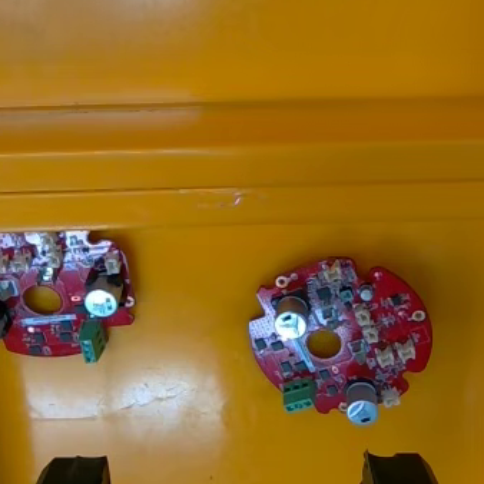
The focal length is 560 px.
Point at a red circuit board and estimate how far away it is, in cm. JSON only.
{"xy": [391, 331], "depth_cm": 28.1}
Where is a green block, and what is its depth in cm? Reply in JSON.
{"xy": [294, 395], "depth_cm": 29.5}
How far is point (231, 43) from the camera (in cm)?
24.7
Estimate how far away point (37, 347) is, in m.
0.291
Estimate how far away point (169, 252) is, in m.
0.279
